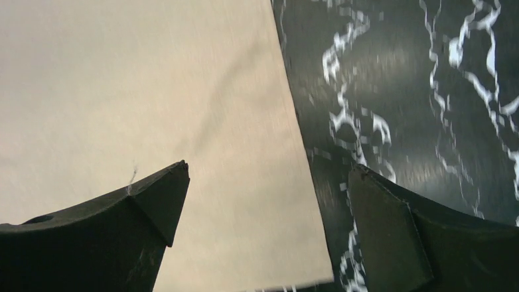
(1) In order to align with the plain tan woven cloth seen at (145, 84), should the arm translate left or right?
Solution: left
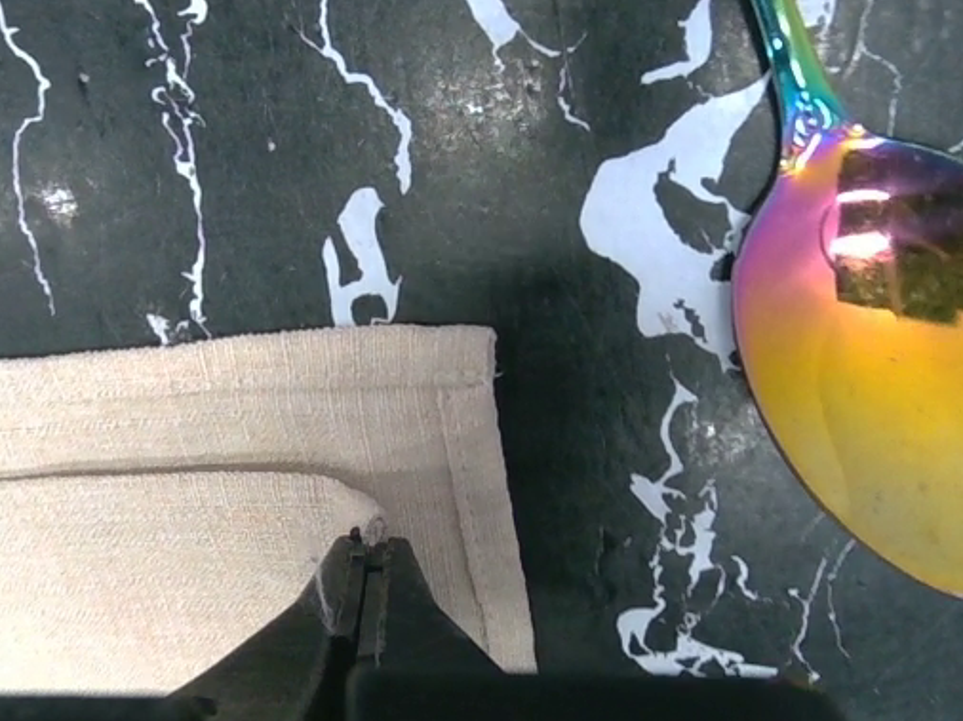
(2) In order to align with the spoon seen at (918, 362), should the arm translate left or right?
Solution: right
